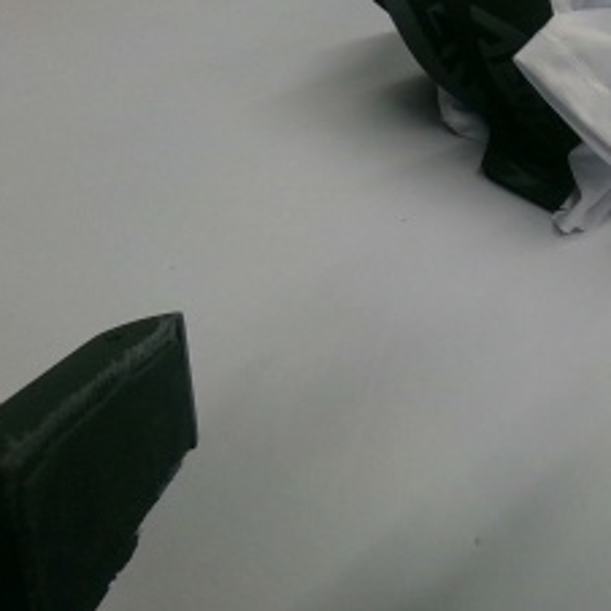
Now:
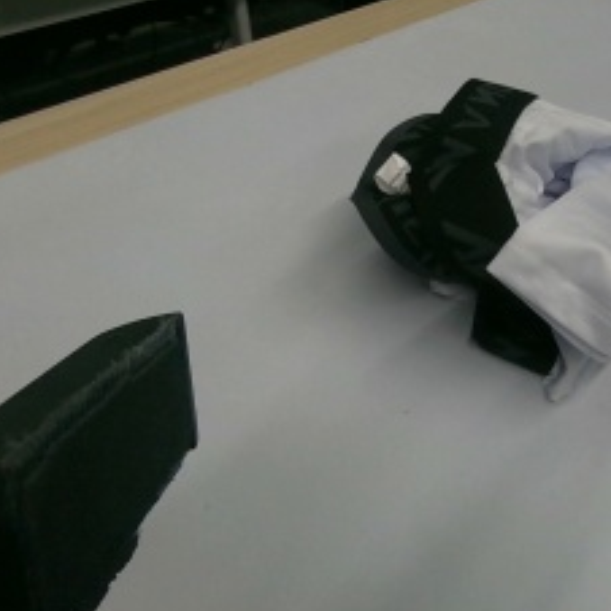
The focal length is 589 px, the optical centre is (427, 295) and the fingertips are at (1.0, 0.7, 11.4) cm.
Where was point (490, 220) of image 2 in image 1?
[523, 6]
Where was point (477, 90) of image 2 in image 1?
out of view
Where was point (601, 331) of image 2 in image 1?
out of view
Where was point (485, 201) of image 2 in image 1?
out of view
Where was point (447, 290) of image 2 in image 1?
[460, 120]
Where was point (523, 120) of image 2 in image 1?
out of view
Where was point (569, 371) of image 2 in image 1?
[583, 201]
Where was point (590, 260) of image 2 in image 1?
out of view
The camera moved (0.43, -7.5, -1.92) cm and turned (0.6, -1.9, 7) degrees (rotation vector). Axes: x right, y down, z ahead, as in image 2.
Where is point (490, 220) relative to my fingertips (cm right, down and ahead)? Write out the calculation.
Same point in image 1: (523, 6)
Lens distortion: small
Corrected for the turn = (523, 6) rotated by (-0.6, 1.9, -7) degrees = (507, 1)
Shift in y = 1 - 220 = -219 px
Pixels from centre = 1 - 295 = -294 px
Depth = (focal length * move down - pixels from centre * move ahead) / shift = (589 * (-7.5) - (-294) * (-1.92)) / (-219) = (-4417.5 - 564.48) / (-219) = -4981.98 / (-219) = 22.7 cm
Right of the camera = (x - centre x) * depth / focal length = (490 - 427) * 22.7 / 589 = 2.4 cm
Down from the camera = (y - centre y) * depth / focal length = (220 - 295) * 22.7 / 589 = -2.9 cm
Offset = (right, down, depth) - fingertips = (2.4, -2.9, 22.7) - (1.0, 0.7, 11.4) = (1.4, -3.6, 11.3) cm
Between the fingers? no
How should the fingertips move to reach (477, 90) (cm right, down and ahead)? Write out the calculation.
Same point in image 1: out of view, so can't triangulate
Estimated depth ~ 29.9 cm
Right of the camera = (x - centre x) * depth / focal length = (477 - 427) * 29.9 / 589 = 2.5 cm
Down from the camera = (y - centre y) * depth / focal length = (90 - 295) * 29.9 / 589 = -10.4 cm
Offset = (right, down, depth) - fingertips = (2.5, -10.4, 29.9) - (1.0, 0.7, 11.4) = (1.5, -11.1, 18.5) cm
Between the fingers? no
